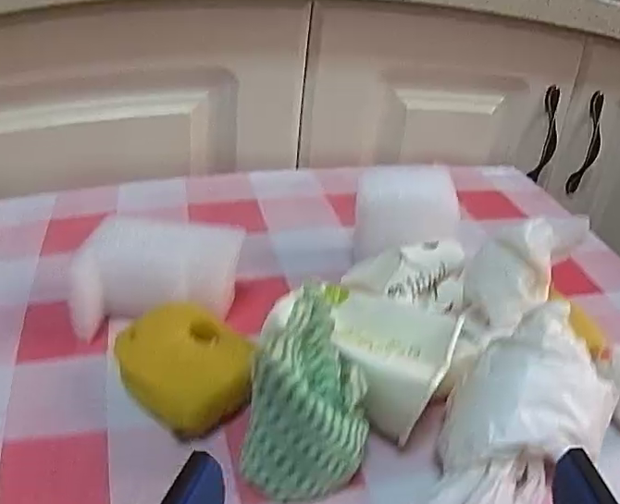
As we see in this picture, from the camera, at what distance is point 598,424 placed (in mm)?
217

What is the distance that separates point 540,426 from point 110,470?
0.623ft

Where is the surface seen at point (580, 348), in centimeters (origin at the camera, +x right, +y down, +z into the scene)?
(11.8, 4.1, 22.7)

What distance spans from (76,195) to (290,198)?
0.18 metres

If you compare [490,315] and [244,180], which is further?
[244,180]

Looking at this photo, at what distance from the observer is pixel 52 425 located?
0.837 feet

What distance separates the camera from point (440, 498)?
0.21 meters

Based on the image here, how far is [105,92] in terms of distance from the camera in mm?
458

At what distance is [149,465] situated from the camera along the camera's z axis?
241 millimetres

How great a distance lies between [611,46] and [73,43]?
0.53 metres

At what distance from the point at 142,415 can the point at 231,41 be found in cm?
32.2

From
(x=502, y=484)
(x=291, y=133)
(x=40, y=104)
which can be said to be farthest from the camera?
(x=291, y=133)

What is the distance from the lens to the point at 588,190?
63.8 cm

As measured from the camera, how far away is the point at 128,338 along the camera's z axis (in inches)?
10.65

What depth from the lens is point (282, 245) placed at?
405 mm

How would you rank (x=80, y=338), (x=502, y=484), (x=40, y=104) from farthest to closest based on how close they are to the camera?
1. (x=40, y=104)
2. (x=80, y=338)
3. (x=502, y=484)

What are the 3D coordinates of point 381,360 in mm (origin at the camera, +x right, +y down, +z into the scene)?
(30, 46, 237)

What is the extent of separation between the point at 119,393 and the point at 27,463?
0.06 metres

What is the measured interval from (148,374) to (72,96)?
0.31 m

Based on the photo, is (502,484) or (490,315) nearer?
(502,484)

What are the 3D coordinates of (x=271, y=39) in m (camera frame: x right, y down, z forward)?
(-0.037, -0.183, 0.467)

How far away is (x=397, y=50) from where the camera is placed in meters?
0.50

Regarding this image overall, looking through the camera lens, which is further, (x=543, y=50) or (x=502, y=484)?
(x=543, y=50)
